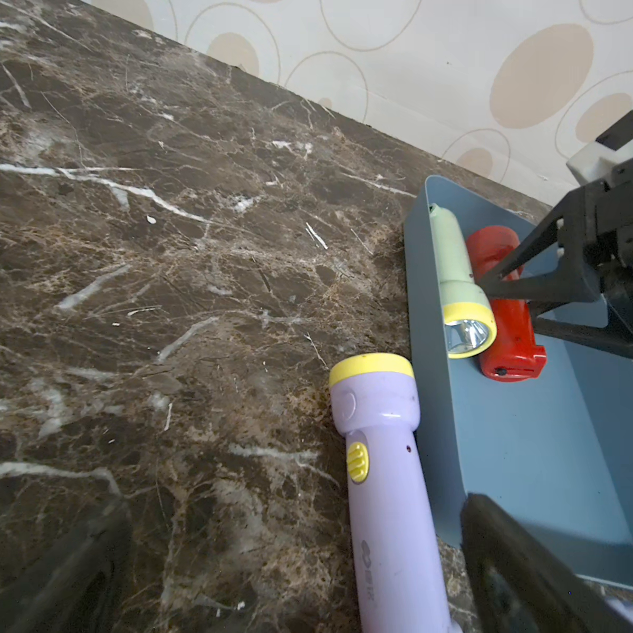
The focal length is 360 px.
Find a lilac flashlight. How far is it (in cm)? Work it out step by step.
Position in the image: (375, 401)
Edges: (349, 505), (425, 491)
Span in pixels = sqrt((425 - 349)^2 + (505 - 491)^2) = 77 px
Actual span ≈ 3.5 cm
Depth = focal length * actual span / span in pixels = 360 * 3.5 / 77 = 16.4 cm
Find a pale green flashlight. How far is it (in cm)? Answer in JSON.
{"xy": [470, 326], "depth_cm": 23.3}
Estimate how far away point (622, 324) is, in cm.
22.1
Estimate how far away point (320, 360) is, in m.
0.219
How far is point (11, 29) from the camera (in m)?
0.263
